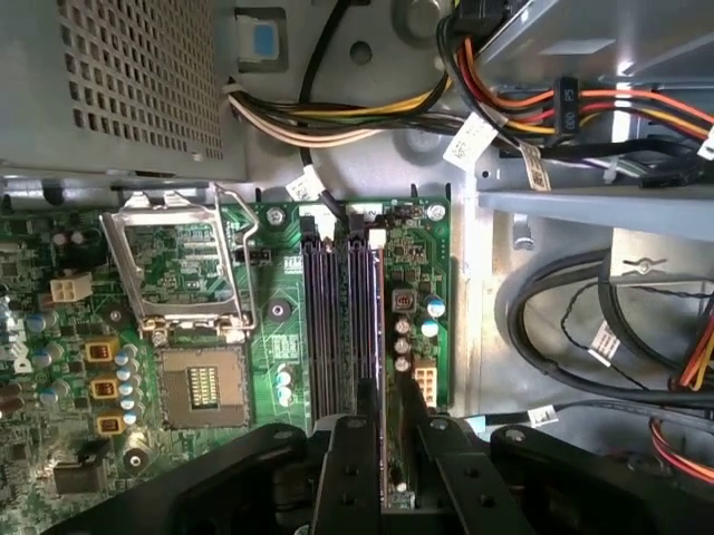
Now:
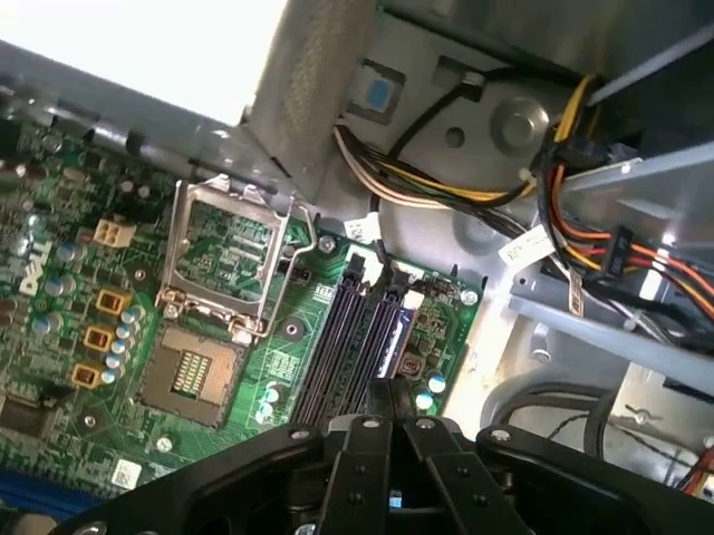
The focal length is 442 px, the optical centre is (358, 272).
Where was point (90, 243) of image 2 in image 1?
[55, 306]
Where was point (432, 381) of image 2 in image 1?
[430, 307]
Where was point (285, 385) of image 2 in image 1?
[294, 363]
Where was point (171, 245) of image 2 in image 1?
[125, 278]
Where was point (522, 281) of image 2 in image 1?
[485, 174]
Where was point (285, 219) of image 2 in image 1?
[215, 210]
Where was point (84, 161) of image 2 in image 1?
[11, 230]
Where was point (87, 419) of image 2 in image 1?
[132, 460]
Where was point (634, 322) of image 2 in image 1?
[613, 171]
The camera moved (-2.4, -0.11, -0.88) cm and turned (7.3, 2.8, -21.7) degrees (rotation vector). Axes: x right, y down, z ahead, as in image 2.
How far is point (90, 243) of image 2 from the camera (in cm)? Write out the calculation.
Match in image 1: (55, 306)
Lens distortion: small
Corrected for the turn = (55, 306) rotated by (-7.3, -2.8, 21.7) degrees = (21, 240)
Shift in x = 21 - 90 = -69 px
Pixels from centre = 21 - 358 = -337 px
Depth = (focal length * move right - pixels from centre * move ahead) / shift = (442 * (-2.4) - (-337) * (-0.88)) / (-69) = (-1060.8 - 296.56) / (-69) = -1357.36 / (-69) = 19.7 cm
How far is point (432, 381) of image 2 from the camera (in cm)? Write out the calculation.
Match in image 1: (430, 307)
Lens distortion: small
Corrected for the turn = (430, 307) rotated by (-7.3, -2.8, 21.7) degrees = (381, 384)
Shift in x = 381 - 432 = -51 px
Pixels from centre = 381 - 358 = 23 px
Depth = (focal length * move right - pixels from centre * move ahead) / shift = (442 * (-2.4) - 23 * (-0.88)) / (-51) = (-1060.8 - (-20.24)) / (-51) = -1040.56 / (-51) = 20.4 cm
